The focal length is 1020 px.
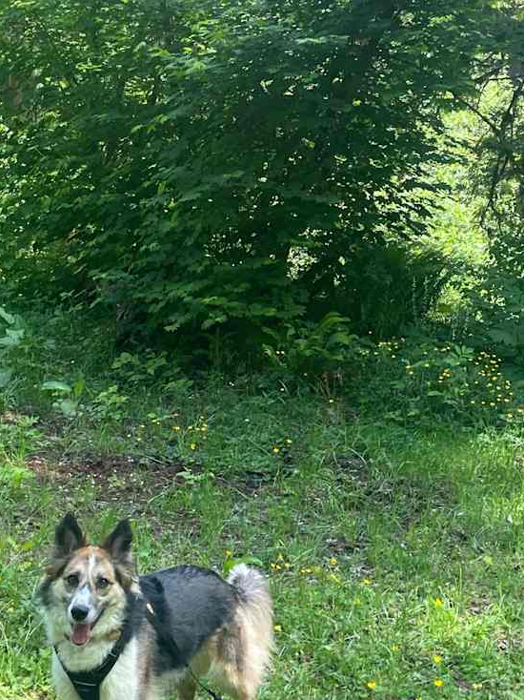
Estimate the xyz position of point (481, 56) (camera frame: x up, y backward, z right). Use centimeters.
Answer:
(274, -969, 204)

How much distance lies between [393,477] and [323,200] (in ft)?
9.14

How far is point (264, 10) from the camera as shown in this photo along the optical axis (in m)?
8.47

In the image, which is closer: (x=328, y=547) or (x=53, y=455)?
(x=328, y=547)

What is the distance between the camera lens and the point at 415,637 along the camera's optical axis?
16.1 ft

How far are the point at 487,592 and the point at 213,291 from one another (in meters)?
4.21

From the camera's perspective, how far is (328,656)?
15.4 ft

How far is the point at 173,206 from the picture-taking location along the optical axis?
352 inches

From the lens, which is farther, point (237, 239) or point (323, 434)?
point (237, 239)

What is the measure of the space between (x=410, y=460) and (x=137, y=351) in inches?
122

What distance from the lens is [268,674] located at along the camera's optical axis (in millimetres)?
4457

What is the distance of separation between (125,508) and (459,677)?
2.48m

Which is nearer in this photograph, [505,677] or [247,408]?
[505,677]

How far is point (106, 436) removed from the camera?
757 cm

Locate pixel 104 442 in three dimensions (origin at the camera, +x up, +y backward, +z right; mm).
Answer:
(-678, -7456, -1165)

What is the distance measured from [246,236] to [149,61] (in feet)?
5.89

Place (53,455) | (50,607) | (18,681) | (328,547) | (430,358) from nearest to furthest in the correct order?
(50,607), (18,681), (328,547), (53,455), (430,358)

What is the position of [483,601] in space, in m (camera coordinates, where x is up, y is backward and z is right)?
(-1.31, -5.39, 1.15)

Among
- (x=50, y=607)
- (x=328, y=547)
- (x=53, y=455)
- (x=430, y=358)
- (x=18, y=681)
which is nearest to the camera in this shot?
(x=50, y=607)

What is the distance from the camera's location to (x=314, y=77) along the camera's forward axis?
333 inches

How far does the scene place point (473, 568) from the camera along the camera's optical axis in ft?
18.8

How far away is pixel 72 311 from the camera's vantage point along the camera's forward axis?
9.91 metres

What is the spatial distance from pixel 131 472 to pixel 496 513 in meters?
2.44
